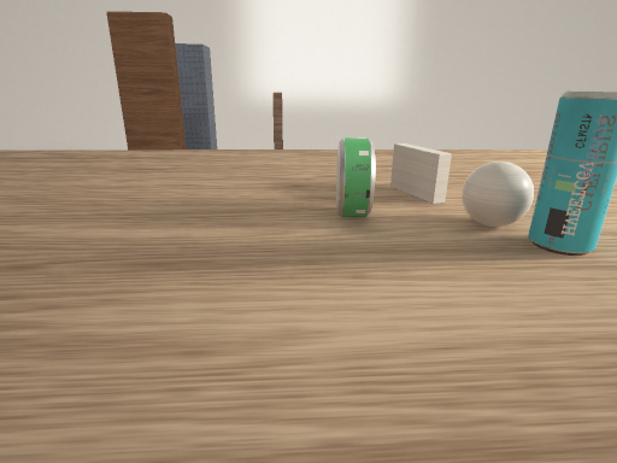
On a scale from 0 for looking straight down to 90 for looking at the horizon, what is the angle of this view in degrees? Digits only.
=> 69
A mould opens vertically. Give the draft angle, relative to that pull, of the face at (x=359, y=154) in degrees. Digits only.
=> 46
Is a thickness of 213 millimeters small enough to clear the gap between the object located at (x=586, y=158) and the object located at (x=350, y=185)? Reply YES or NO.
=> NO
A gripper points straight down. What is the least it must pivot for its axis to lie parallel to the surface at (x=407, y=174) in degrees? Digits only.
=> 0
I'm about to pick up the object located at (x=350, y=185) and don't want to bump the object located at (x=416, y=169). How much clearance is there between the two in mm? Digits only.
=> 81
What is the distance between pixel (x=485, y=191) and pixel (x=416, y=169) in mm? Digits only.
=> 135
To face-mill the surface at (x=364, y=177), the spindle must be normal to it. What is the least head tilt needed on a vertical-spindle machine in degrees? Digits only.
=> 77
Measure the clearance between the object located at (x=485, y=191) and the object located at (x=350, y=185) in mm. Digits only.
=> 94
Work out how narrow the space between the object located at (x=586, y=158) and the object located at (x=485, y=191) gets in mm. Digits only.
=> 8
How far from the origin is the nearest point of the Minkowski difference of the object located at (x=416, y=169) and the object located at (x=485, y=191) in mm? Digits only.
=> 50
